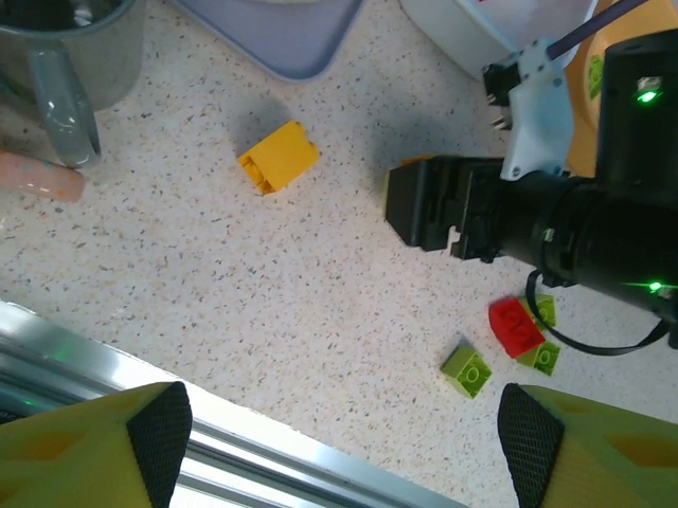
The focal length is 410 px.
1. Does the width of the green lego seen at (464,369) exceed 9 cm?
no
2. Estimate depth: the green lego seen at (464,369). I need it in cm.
around 36.0 cm
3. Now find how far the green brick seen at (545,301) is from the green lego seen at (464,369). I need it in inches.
around 4.4 in
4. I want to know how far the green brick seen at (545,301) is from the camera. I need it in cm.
around 39.6 cm
